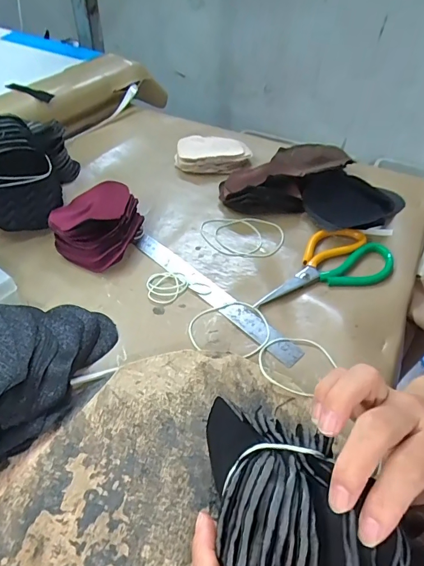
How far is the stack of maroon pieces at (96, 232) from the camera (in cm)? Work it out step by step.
Endpoints: (55, 248), (138, 199)
Actual size ≈ 12.0 cm
Size in pixels = √((138 - 55)² + (248 - 199)²) = 96 px
Focal length ≈ 400 px
Depth = focal length × actual size / size in pixels = 400 × 12.0 / 96 = 50.0 cm
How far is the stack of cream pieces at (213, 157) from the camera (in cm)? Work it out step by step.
Endpoints: (175, 154), (252, 156)
Actual size ≈ 12.5 cm
Size in pixels = √((252 - 175)² + (156 - 154)²) = 77 px
Depth = focal length × actual size / size in pixels = 400 × 12.5 / 77 = 64.9 cm
